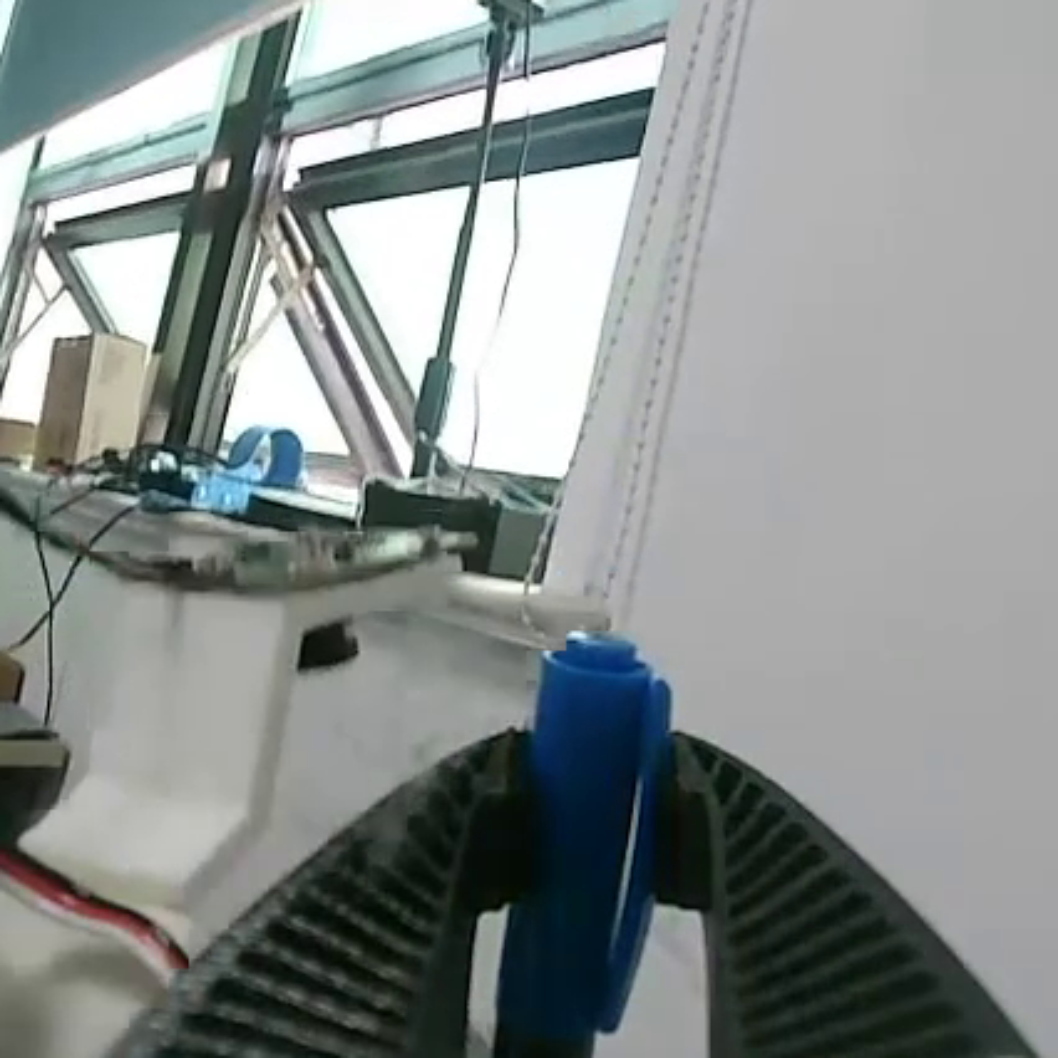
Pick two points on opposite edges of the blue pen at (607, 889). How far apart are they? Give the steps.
Physical size ≈ 1.3 cm
Opposite edges: (534, 880), (650, 895)
Apparent size = √((650 − 534)² + (895 − 880)²) = 117 px
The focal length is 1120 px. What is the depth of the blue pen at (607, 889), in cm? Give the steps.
Depth = focal length × physical size ÷ apparent size = 1120 × 1.3 ÷ 117 = 12.4 cm
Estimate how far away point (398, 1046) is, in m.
0.081
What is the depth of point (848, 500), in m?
0.569
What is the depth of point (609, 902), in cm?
12.5
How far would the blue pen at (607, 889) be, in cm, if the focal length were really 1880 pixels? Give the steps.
Depth = focal length × physical size ÷ apparent size = 1880 × 1.3 ÷ 117 = 20.9 cm
